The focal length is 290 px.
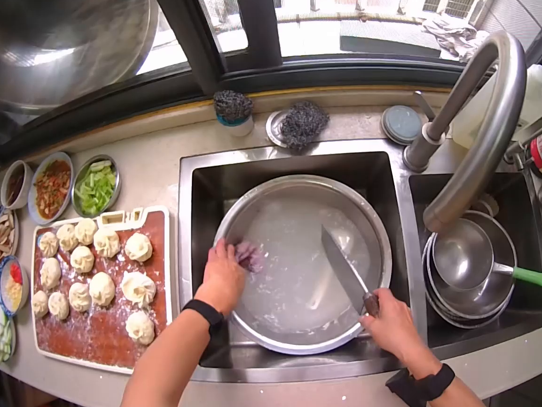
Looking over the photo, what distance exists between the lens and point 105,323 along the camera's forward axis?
435 mm

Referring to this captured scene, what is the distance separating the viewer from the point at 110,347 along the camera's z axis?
0.42 m

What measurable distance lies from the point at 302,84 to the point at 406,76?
192 mm

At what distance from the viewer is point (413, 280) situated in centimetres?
42.1

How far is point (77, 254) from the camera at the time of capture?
0.45m

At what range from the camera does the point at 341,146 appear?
1.751ft

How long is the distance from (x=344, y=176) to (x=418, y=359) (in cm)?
41.3

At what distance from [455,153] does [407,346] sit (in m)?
0.41

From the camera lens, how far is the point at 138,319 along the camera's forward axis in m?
0.40

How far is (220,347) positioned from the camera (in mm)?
529

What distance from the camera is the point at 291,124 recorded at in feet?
1.59

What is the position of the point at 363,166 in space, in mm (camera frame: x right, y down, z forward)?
(198, -81, 598)

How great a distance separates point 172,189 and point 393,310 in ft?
1.41

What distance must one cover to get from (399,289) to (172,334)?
0.38m

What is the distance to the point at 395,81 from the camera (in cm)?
46.1

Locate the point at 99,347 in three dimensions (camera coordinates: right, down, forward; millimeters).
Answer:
(-325, 260, 421)

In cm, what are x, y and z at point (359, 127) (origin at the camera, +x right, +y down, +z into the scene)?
(16.3, -14.4, 51.0)

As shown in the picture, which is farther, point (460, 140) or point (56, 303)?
point (460, 140)

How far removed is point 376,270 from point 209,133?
42.0cm
